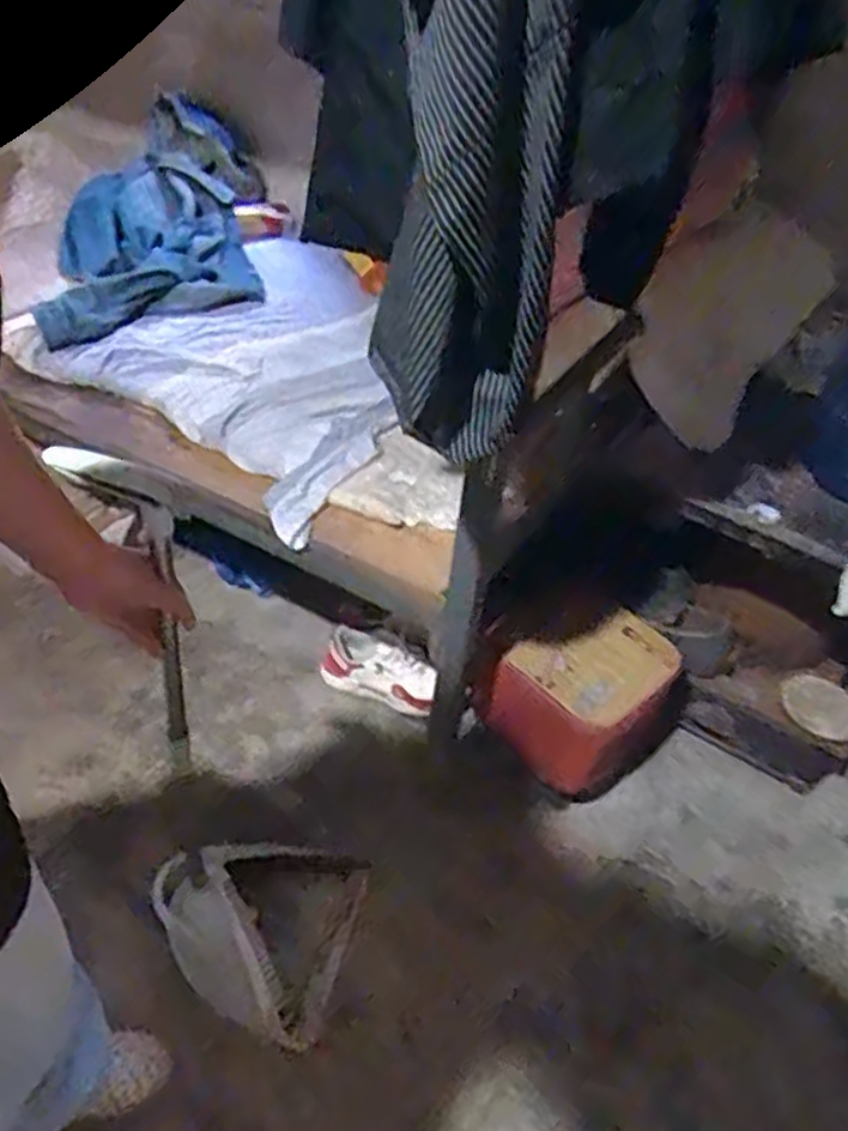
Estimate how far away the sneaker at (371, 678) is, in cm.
157.8
